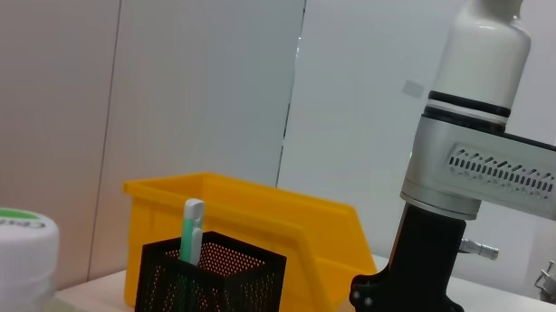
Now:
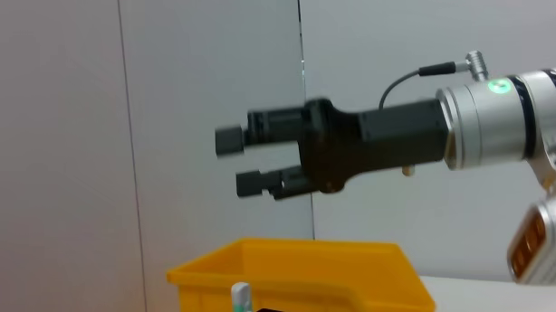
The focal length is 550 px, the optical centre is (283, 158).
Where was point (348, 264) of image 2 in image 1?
[303, 216]
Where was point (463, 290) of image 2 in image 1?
hidden
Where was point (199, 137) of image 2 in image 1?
[185, 63]
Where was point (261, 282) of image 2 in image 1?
[215, 209]
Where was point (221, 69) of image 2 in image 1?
[221, 1]
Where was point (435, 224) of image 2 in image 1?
[393, 205]
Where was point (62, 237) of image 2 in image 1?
[27, 122]
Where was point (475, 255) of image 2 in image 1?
hidden
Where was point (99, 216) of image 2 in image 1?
[67, 112]
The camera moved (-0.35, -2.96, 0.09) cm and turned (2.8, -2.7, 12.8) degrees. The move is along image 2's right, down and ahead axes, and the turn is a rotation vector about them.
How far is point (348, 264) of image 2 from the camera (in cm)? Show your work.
In image 1: (303, 216)
Lens distortion: small
With the camera's turn undone = (303, 216) rotated by (-2.8, 2.7, -12.8) degrees = (345, 235)
Parallax in y = 235 - 264 = -29 px
Pixels from centre = 235 - 158 = 77 px
Depth = (focal length * move down - pixels from centre * move ahead) / parallax = (550 * (-2.96) - 77 * 0.09) / (-29) = (-1628 - 6.93) / (-29) = -1634.93 / (-29) = 56.4 cm
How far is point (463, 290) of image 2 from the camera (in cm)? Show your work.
In image 1: hidden, so can't triangulate
Depth ~ 76.0 cm
